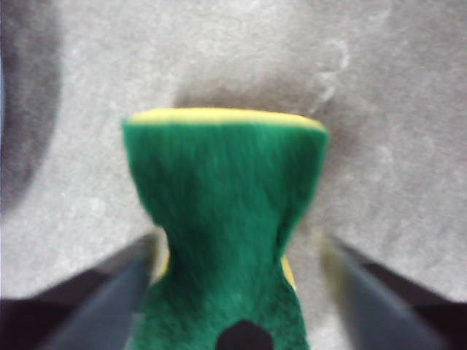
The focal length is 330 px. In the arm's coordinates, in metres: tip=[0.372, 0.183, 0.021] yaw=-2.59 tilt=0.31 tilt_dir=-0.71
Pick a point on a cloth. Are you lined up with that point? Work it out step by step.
Cloth: at (225, 219)
Where the gripper would land: (238, 237)
Offset right in the picture ≈ -0.002 m
Offset up in the picture ≈ 0.013 m
Picture right, in the arm's axes = (cos(yaw), sin(yaw)) = (cos(-2.59), sin(-2.59)) = (-0.852, -0.524)
Picture up, in the arm's axes = (-sin(yaw), cos(yaw)) = (0.524, -0.852)
Move = offset right · picture right + offset up · picture up = -0.002 · (-0.852, -0.524) + 0.013 · (0.524, -0.852) = (0.009, -0.010) m
New position = tip + move = (0.372, 0.183) + (0.009, -0.010) = (0.381, 0.173) m
Distance to move = √(0.009² + (-0.010)²) = 0.013 m
Lined up (within 0.02 m)? 0.013 < 0.02, so yes
